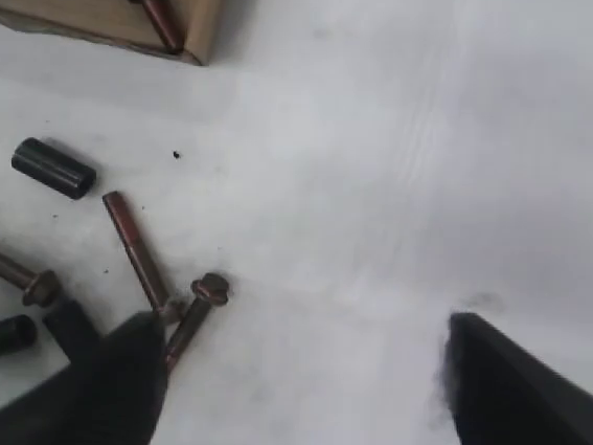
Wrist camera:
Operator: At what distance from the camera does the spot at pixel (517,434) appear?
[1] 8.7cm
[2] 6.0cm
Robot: [1] 8.7cm
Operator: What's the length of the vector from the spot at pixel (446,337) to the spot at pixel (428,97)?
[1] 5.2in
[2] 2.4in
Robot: [1] 5.2in
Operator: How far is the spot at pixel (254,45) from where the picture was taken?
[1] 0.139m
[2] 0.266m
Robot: [2] 0.266m
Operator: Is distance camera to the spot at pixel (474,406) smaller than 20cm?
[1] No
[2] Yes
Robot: [2] Yes
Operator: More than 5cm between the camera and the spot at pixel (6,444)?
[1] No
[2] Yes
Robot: [2] Yes
